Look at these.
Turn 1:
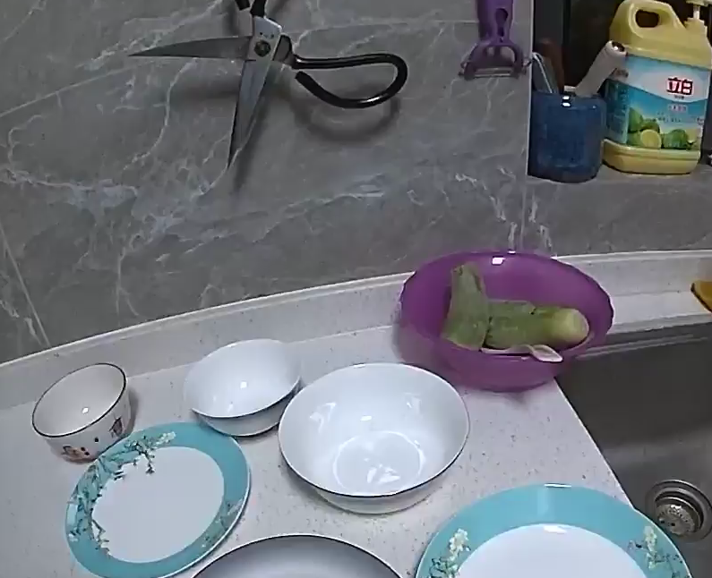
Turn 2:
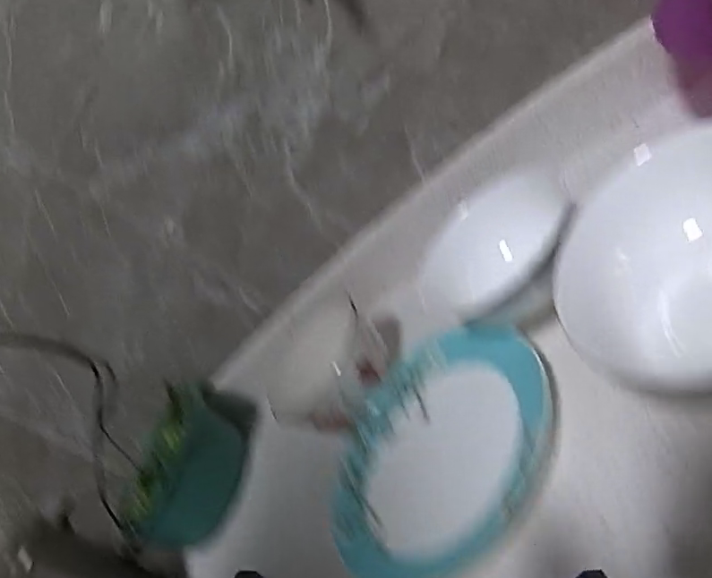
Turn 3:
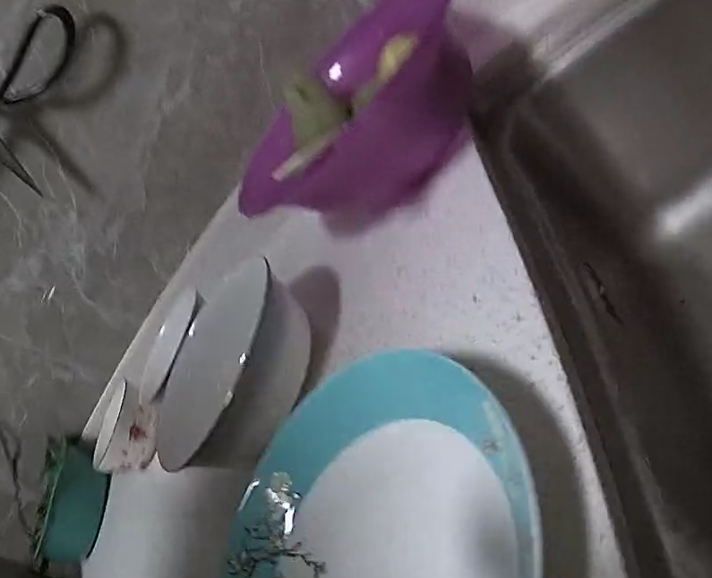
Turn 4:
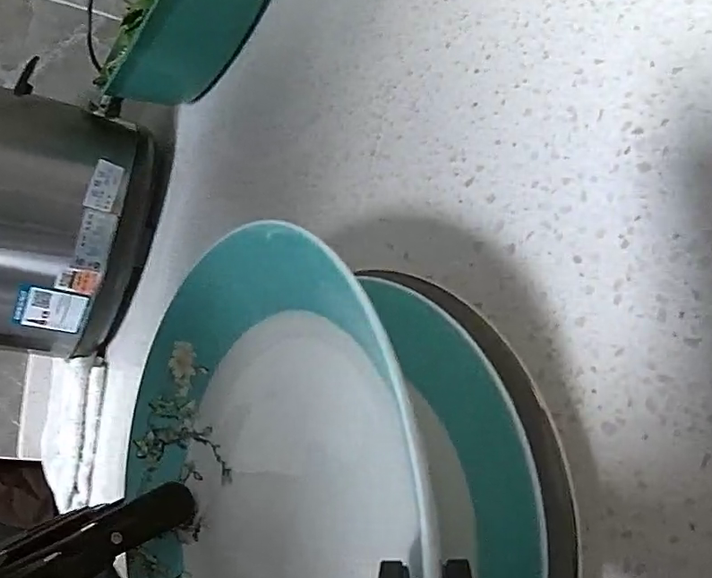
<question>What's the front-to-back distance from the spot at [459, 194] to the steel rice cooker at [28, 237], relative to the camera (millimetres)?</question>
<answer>The gap is 197 millimeters.</answer>
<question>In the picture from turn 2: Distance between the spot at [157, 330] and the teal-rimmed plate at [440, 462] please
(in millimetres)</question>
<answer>I'd say 405 millimeters.</answer>
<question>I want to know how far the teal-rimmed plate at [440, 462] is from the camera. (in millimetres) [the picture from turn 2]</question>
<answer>About 341 millimeters.</answer>
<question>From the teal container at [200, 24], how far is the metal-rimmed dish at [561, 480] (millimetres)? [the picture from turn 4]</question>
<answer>Just about 426 millimeters.</answer>
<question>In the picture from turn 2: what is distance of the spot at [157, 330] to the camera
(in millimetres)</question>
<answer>Roughly 618 millimeters.</answer>
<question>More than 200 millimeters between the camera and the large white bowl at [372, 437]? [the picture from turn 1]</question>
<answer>Yes.</answer>
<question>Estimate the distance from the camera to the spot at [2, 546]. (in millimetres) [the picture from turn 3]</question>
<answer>833 millimeters from the camera.</answer>
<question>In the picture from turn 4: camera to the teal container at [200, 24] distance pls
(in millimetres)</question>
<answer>About 402 millimeters.</answer>
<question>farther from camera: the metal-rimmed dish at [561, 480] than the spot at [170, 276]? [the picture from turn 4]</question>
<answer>No.</answer>
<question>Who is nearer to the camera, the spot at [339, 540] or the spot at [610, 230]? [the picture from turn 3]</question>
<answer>That would be the spot at [339, 540].</answer>
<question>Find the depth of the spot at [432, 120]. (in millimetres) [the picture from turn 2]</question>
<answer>I'd say 441 millimeters.</answer>
